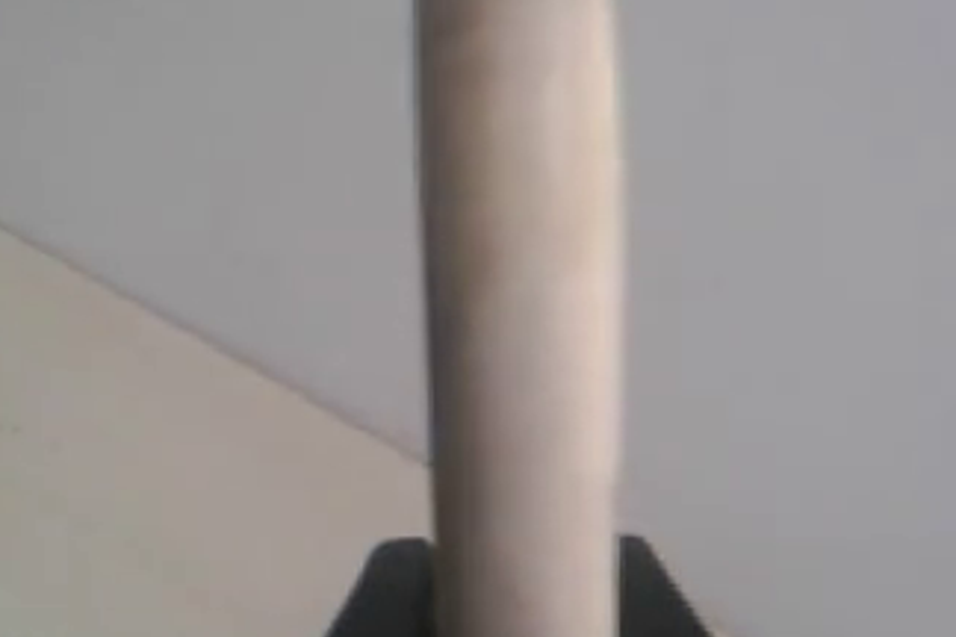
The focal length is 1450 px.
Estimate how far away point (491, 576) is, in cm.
8.3
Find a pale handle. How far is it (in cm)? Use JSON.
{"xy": [523, 175], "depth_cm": 7.8}
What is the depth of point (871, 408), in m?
0.440
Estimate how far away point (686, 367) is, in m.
0.458
